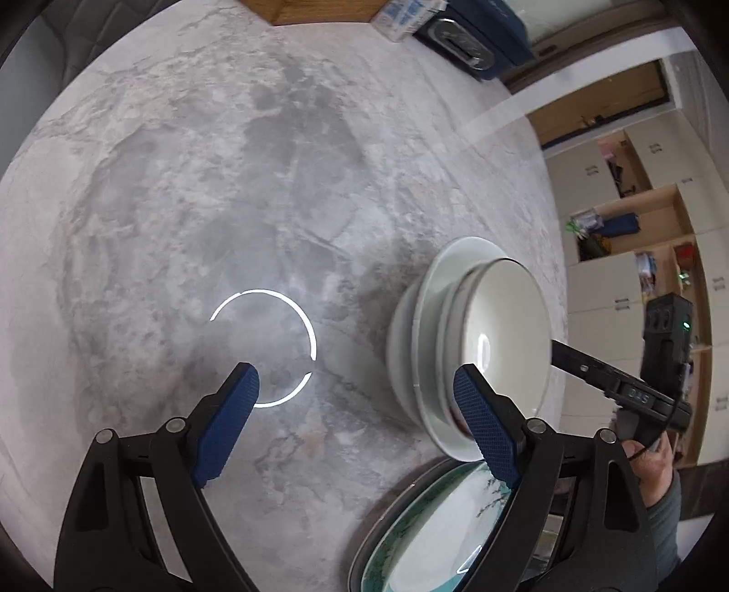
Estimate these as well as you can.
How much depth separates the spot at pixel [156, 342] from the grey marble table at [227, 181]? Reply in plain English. Something like 4.1 centimetres.
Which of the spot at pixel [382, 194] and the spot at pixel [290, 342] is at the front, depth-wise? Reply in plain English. The spot at pixel [290, 342] is nearer the lens.
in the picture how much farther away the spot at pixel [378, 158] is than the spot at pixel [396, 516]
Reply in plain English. Depth difference is 8.2 centimetres.
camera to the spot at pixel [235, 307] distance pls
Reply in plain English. Depth: 17.1 centimetres.
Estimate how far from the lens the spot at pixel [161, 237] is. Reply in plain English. Its depth is about 14.9 centimetres.
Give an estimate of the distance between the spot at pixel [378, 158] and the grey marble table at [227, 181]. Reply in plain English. Roughly 15.7 centimetres in a straight line.
